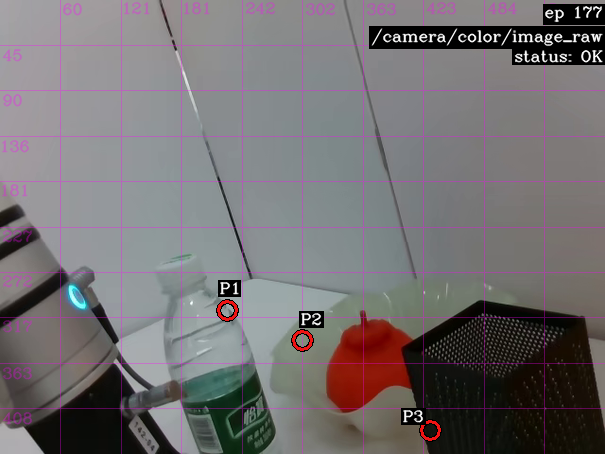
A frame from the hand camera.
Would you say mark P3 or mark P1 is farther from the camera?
Ranking mark P3 and mark P1 by depth, the farther comes out as mark P1.
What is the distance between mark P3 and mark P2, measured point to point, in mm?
The direct distance between mark P3 and mark P2 works out to 223 millimetres.
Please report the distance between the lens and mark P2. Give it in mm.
Mark P2 lies at roughly 541 millimetres from the camera.
